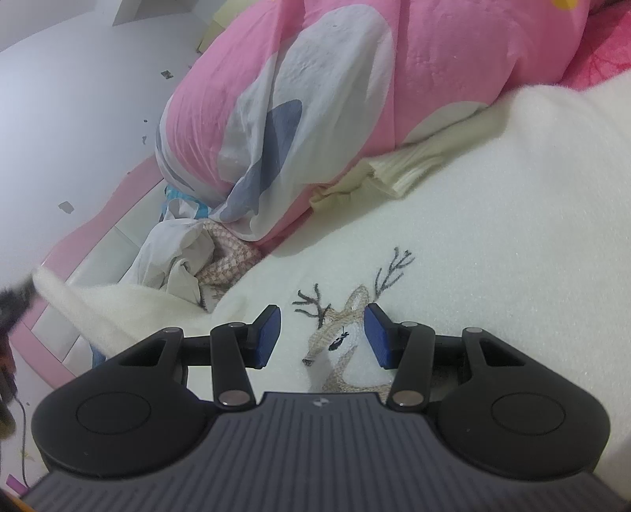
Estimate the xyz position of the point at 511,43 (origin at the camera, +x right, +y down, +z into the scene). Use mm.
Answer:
(138, -147, 144)

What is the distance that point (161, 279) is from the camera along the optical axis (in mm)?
370

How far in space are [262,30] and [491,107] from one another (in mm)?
225

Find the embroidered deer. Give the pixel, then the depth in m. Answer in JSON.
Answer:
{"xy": [339, 335], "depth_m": 0.159}

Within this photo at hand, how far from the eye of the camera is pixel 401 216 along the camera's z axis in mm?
210

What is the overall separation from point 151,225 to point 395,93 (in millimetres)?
1379

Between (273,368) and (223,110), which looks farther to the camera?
(223,110)

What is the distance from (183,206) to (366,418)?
0.553 meters

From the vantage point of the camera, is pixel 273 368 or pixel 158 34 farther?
pixel 158 34

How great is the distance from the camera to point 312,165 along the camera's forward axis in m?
0.256

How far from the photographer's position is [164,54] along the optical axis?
5.491ft

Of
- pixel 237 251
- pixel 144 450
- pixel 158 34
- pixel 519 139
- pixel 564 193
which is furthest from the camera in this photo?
pixel 158 34

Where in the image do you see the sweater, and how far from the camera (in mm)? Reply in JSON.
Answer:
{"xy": [493, 244], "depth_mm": 119}

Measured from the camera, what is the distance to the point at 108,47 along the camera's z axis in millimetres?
1343

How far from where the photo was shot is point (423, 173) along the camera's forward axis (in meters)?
0.225

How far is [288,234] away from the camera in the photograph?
1.220 ft

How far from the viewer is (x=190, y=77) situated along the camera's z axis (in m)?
0.314

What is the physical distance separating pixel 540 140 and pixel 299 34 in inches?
8.36

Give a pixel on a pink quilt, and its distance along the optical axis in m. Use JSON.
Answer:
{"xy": [355, 91], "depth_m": 0.200}

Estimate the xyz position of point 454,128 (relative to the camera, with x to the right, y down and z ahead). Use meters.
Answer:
(0.104, -0.092, 0.203)
